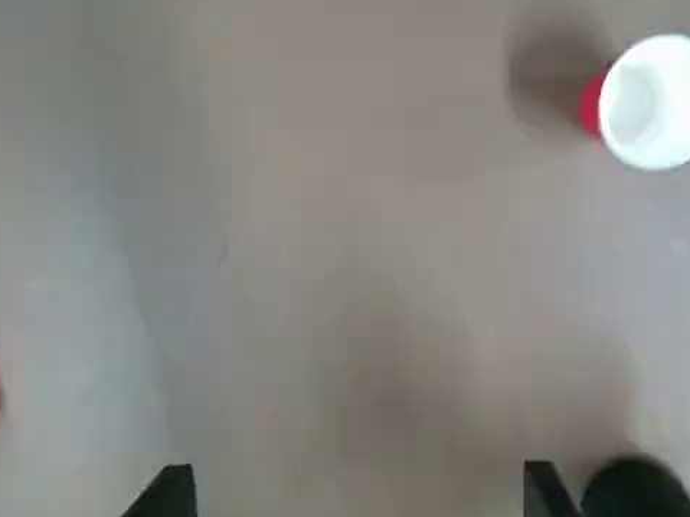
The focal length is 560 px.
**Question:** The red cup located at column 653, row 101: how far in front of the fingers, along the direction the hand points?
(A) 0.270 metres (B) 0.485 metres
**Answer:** A

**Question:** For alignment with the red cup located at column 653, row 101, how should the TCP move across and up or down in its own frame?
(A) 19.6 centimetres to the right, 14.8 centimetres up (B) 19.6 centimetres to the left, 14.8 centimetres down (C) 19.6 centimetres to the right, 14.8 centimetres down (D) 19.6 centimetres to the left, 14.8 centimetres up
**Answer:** A

